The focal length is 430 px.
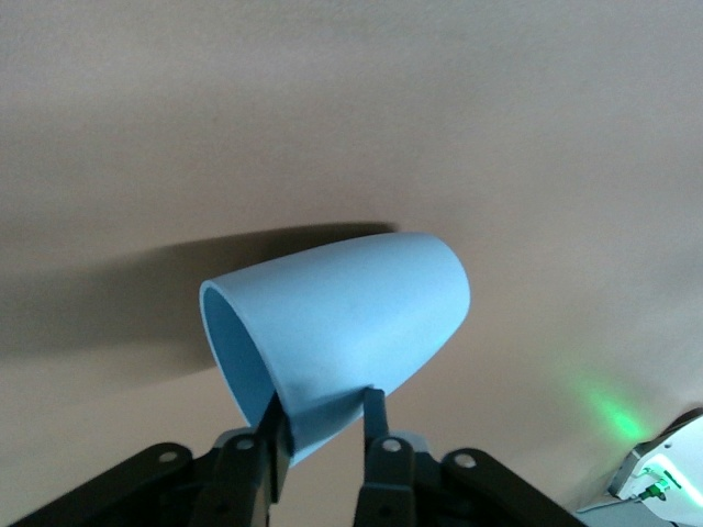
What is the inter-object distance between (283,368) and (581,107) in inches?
7.95

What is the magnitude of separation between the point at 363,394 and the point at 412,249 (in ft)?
0.21

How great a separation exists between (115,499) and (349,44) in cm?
16.0

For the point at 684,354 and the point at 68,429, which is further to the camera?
the point at 684,354

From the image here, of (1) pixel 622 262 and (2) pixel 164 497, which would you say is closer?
(2) pixel 164 497

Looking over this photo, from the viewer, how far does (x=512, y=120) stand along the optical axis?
0.21 meters

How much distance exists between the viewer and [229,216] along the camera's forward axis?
182 mm

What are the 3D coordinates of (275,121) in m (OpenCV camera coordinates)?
(-0.031, -0.058, 0.166)

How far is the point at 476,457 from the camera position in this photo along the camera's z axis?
111mm

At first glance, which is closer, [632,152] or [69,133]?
[69,133]

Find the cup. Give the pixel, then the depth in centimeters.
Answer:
[353, 317], 15.1 centimeters

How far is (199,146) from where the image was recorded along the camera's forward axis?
0.16 m

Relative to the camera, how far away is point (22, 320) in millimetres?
173

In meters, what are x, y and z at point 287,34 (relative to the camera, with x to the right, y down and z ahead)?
(-0.024, -0.083, 0.150)

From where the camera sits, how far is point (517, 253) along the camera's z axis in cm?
27.0

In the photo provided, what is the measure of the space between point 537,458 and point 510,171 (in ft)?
1.38

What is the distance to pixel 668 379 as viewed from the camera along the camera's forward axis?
0.52 m

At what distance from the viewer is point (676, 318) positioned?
426mm
